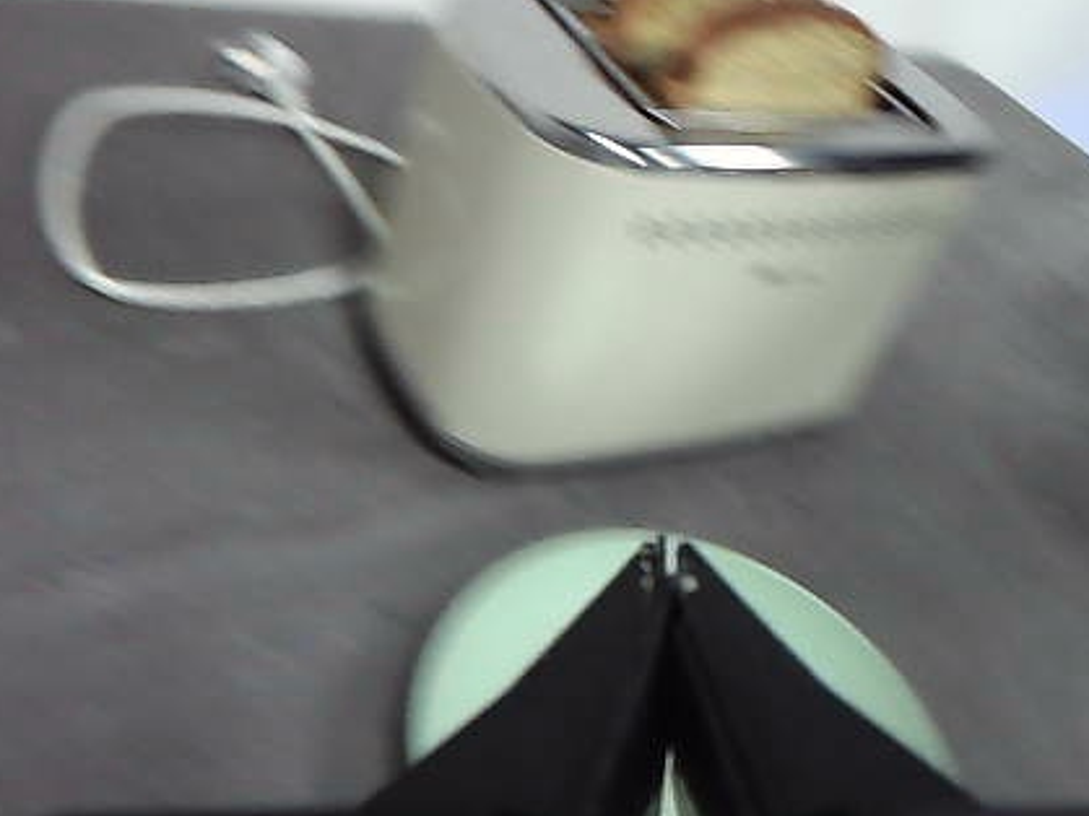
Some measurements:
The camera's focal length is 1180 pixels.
To get to the bread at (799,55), must the toaster move right or left in the picture?
Answer: Right.
Does the bread exceed the width that fits between gripper fingers opened to 25 mm?
Answer: Yes.
For moving the toaster to the bread, state the direction in the image: up or down.
Answer: Up.
